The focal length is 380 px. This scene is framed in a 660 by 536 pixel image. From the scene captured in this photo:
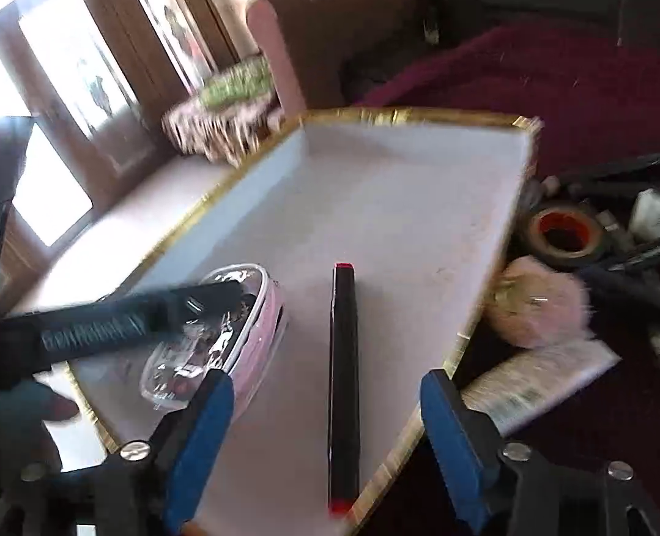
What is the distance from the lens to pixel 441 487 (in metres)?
0.14

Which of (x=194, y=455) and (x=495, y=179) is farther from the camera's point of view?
(x=495, y=179)

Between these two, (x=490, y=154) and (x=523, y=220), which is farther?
(x=490, y=154)

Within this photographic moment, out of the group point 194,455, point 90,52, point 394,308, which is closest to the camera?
point 194,455

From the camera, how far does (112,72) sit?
2226 mm

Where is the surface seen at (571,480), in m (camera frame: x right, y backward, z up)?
(0.054, -0.061, -0.047)

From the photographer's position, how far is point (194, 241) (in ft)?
0.97

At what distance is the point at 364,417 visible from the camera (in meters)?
0.17

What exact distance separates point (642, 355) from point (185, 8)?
3406 millimetres

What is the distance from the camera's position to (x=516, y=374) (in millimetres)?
159

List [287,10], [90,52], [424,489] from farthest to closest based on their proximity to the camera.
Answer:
1. [90,52]
2. [287,10]
3. [424,489]

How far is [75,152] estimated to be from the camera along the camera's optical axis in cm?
224.9

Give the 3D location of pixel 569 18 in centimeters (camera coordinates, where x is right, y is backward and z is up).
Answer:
(88.0, -93.9, 93.1)

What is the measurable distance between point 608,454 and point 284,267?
23.2cm

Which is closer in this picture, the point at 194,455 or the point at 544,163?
the point at 194,455

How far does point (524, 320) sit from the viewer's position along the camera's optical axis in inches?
6.49

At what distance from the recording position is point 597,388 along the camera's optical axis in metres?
0.15

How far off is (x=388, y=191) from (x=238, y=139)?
166.0cm

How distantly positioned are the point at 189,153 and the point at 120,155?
2.087 feet

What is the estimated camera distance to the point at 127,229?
85.17 inches

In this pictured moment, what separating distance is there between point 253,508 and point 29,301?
9.591 feet

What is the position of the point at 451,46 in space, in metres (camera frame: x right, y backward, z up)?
(0.492, -1.275, 0.899)

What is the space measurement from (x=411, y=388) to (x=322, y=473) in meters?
0.06
